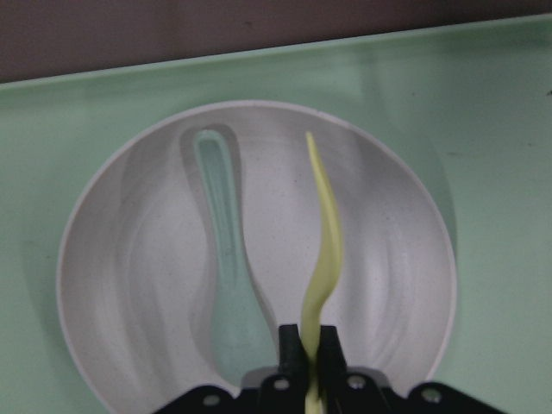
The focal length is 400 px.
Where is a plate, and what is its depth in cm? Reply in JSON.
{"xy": [136, 265], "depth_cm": 21.4}
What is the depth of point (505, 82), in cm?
20.4
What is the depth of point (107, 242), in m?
0.205
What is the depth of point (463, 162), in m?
0.211
